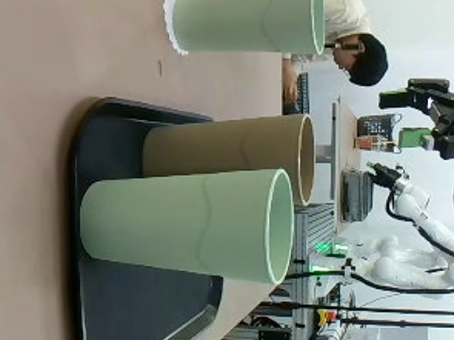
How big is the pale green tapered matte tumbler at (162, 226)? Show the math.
True span ≈ 16.5 cm
Opposite edges: (80, 226), (293, 226)
Span in the image = 293 - 80 = 213 px
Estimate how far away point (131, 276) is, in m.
0.52
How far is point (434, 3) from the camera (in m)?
3.08
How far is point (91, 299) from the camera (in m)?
0.45
